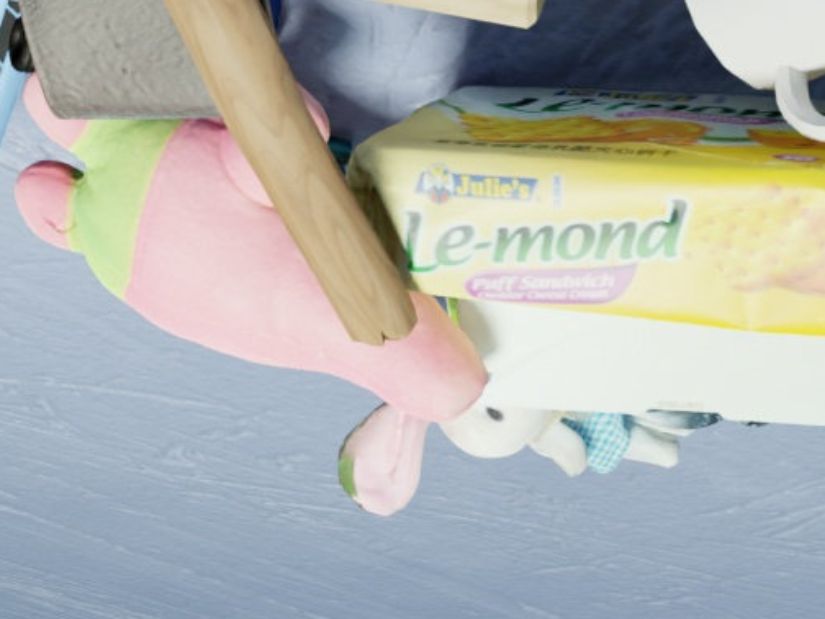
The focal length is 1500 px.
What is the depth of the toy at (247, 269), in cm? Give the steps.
Edges: (27, 82), (455, 417)
True size: about 24.3 cm
Apparent size = sqrt((455 - 27)^2 + (417 - 82)^2) = 544 px
Depth = focal length * true size / apparent size = 1500 * 24.3 / 544 = 67.0 cm
